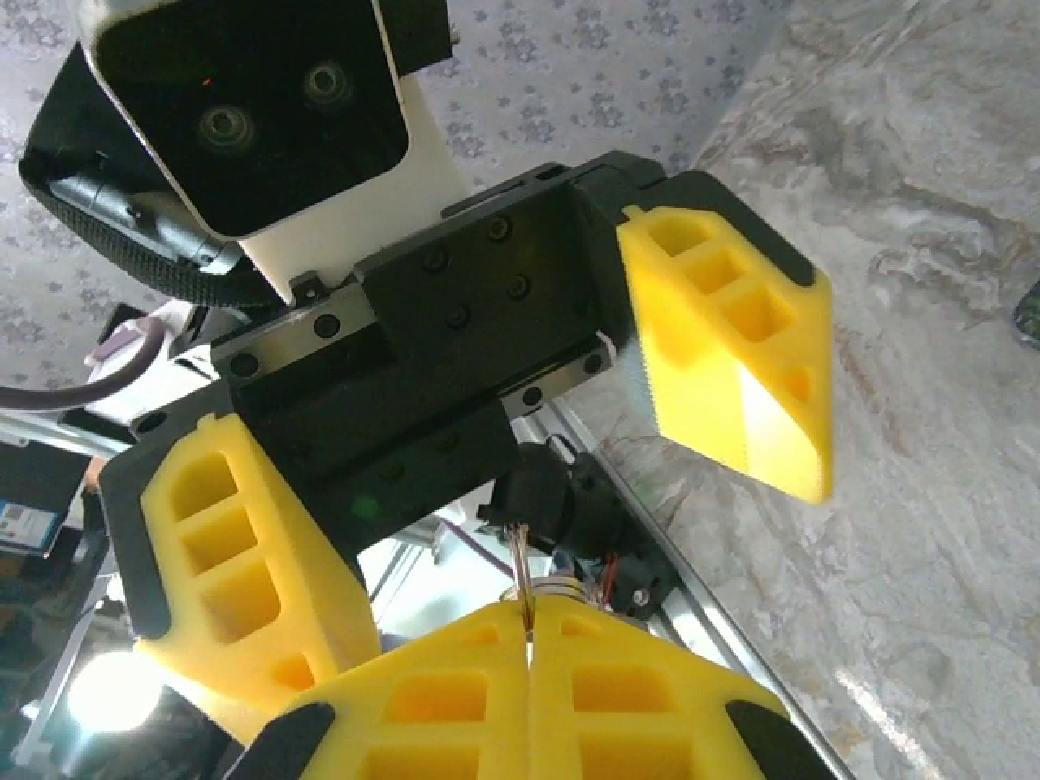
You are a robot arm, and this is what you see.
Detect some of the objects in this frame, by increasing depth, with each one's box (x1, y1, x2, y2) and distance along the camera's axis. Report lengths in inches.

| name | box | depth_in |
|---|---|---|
| black object | [96, 0, 408, 237] | 4.3 |
| black object | [0, 442, 89, 554] | 33.7 |

